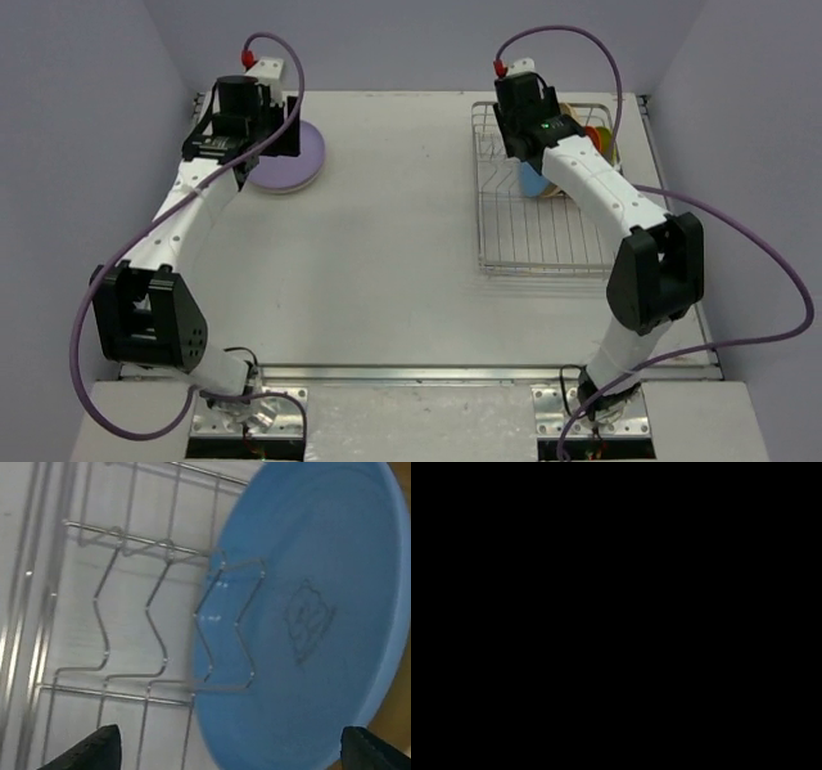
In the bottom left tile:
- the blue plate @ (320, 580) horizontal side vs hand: right
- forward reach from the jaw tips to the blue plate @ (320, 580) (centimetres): 13.2
